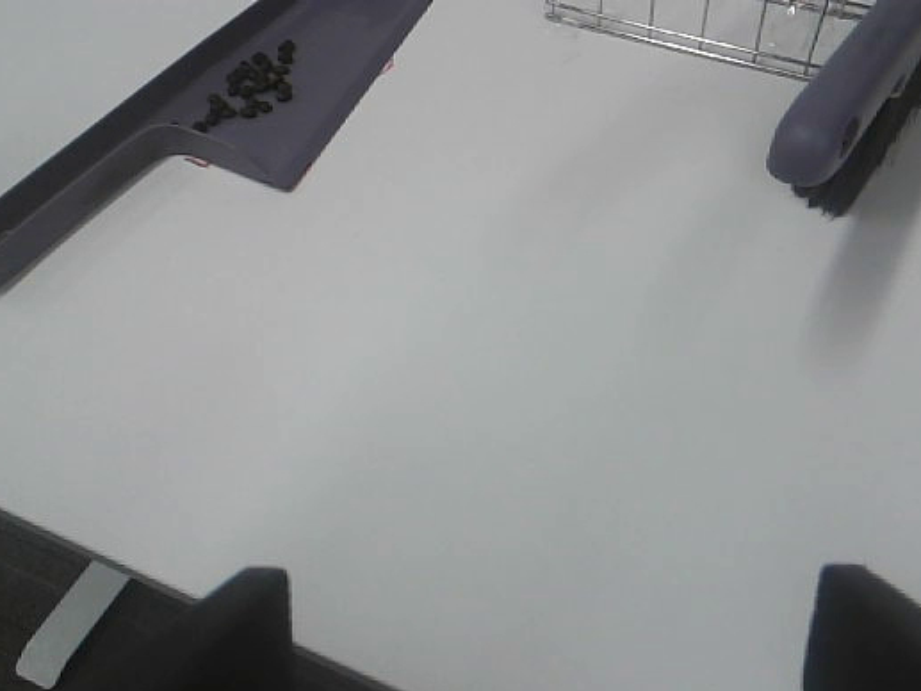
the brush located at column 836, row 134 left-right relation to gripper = right
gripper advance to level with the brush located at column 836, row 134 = 25.5 cm
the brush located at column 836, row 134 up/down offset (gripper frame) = up: 4.4 cm
